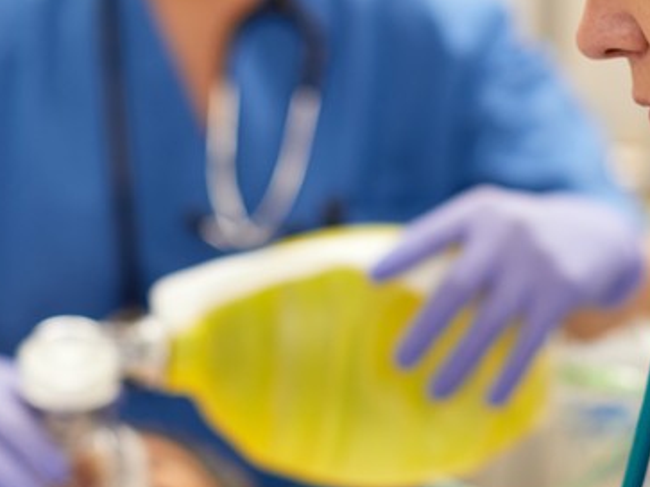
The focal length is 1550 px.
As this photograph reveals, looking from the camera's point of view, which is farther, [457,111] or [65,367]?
[457,111]

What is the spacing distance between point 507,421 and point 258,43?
523mm

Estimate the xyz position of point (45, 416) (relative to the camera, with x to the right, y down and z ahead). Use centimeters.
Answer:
(-23, 14, 132)

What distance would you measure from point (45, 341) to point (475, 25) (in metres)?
0.68

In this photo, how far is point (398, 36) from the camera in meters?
1.71

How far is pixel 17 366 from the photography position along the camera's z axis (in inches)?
59.5

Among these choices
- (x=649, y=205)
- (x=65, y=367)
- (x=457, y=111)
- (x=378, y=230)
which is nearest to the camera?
(x=65, y=367)

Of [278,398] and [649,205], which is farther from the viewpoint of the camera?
[649,205]

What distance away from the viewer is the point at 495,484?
2271 mm

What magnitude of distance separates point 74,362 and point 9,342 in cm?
53

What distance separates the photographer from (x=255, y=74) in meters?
1.71

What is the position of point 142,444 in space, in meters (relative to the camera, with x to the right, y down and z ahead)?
(-0.17, 0.19, 1.47)

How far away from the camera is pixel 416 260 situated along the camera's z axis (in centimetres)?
137

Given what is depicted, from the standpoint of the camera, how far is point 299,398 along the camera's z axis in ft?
4.76

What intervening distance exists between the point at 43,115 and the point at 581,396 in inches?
29.8

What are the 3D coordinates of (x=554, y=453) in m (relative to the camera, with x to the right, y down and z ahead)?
(0.33, 0.30, 2.21)

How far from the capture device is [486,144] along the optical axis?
1712 millimetres

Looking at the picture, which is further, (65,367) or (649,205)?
(649,205)

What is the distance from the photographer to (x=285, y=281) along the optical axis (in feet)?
4.51

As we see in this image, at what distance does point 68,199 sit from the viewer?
1684 millimetres

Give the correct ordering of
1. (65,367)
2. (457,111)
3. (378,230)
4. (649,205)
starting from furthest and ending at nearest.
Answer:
(649,205) > (457,111) > (378,230) > (65,367)

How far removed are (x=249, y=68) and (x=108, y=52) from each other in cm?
15

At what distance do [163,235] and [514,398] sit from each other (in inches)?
17.8
